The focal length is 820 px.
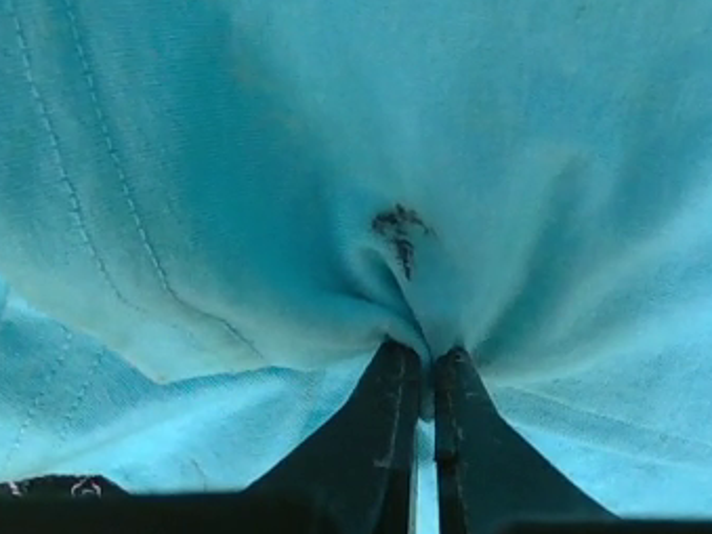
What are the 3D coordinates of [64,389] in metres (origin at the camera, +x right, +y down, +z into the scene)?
(-0.057, 0.024, 0.167)

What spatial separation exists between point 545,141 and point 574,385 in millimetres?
49

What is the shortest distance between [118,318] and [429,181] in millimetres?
62

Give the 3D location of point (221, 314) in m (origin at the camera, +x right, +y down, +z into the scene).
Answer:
(-0.022, 0.008, 0.142)

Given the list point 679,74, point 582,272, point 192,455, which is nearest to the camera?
point 679,74

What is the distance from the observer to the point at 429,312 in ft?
0.44

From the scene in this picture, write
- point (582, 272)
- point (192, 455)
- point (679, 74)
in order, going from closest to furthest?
point (679, 74)
point (582, 272)
point (192, 455)

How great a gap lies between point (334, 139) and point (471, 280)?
31 mm

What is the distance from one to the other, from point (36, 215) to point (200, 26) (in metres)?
0.04

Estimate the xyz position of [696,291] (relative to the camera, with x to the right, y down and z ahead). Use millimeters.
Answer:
(53, 4, 122)

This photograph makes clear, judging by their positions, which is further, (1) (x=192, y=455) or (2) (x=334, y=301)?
(1) (x=192, y=455)

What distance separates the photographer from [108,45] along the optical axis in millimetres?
120

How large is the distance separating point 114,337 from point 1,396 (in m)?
0.04

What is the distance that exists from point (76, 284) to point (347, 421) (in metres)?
0.06

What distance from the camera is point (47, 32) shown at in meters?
0.12

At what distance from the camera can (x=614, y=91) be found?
0.349 feet

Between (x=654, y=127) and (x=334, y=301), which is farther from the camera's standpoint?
(x=334, y=301)

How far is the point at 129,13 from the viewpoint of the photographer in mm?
116

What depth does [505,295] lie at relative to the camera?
13.1cm

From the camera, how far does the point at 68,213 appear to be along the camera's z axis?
137mm

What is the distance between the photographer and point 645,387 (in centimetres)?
13.8

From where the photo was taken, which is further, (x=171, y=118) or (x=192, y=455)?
(x=192, y=455)

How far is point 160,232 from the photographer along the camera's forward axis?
136 millimetres
